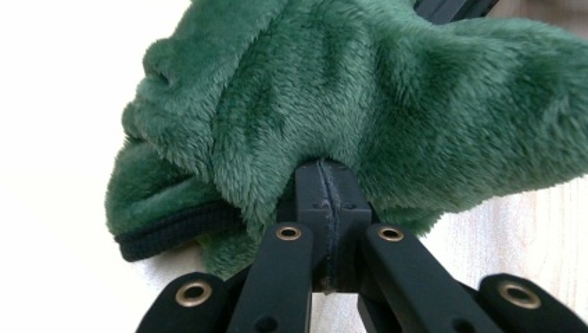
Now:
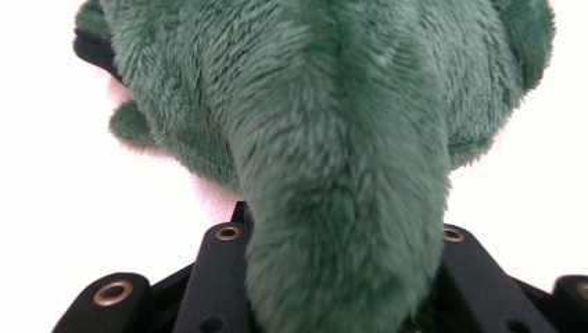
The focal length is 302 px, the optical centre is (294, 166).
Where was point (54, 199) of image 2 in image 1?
[61, 180]
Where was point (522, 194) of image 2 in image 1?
[499, 239]
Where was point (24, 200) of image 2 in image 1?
[33, 177]
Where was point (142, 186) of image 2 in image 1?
hidden
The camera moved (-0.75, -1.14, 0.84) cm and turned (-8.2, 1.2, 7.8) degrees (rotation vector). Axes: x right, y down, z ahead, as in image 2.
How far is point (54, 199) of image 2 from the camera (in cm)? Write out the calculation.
Same point in image 1: (61, 180)
Lens distortion: small
Without the rotation = (61, 180) rotated by (8.2, -1.2, -7.8) degrees = (53, 169)
Parallax in y = 169 − 199 = -30 px
Pixels from centre = 169 − 166 = 3 px
Depth = (focal length × move down − pixels from centre × move ahead) / parallax = (302 × (-1.14) − 3 × 0.84) / (-30) = (-344.28 − 2.52) / (-30) = -346.8 / (-30) = 11.6 cm
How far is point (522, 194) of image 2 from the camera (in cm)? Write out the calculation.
Same point in image 1: (499, 239)
Lens distortion: small
Without the rotation = (499, 239) rotated by (8.2, -1.2, -7.8) degrees = (491, 167)
Parallax in x = 491 − 522 = -31 px
Pixels from centre = 491 − 294 = 197 px
Depth = (focal length × move right − pixels from centre × move ahead) / parallax = (302 × (-0.75) − 197 × 0.84) / (-31) = (-226.5 − 165.48) / (-31) = -391.98 / (-31) = 12.6 cm
